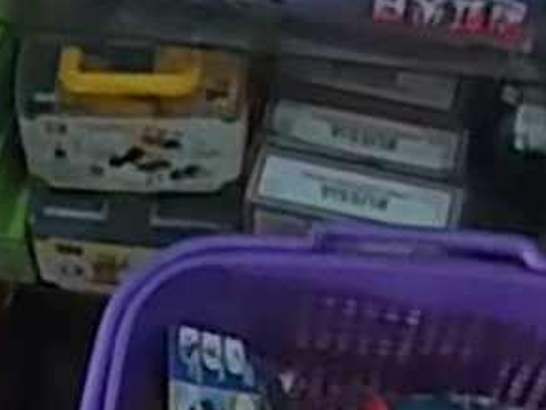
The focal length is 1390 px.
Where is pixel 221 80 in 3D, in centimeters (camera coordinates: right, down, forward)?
(-3.1, -7.6, 84.8)

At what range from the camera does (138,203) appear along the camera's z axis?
90.6cm

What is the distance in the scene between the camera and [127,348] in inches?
24.30

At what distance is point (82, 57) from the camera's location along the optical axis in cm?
83.5

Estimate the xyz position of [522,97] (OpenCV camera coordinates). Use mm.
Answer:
(244, -106, 1410)

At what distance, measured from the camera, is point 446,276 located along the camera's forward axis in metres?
0.64

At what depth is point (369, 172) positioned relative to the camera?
0.88 meters

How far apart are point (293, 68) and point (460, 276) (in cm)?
31.6

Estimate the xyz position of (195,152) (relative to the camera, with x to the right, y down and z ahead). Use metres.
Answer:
(-0.048, -0.033, 0.859)

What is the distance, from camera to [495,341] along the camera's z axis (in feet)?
4.53

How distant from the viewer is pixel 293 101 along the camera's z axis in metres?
0.91

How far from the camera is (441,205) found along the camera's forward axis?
34.31 inches

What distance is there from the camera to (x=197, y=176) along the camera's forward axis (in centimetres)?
87.4
